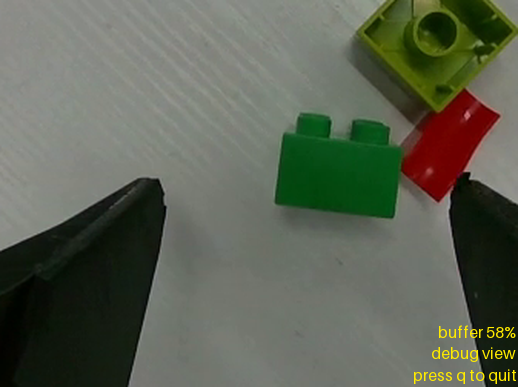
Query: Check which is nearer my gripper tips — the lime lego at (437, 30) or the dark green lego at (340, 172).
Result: the dark green lego
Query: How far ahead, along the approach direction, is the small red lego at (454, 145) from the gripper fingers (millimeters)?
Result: 24 mm forward.
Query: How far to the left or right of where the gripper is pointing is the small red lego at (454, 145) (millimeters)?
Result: I'd say 43 mm to the right.
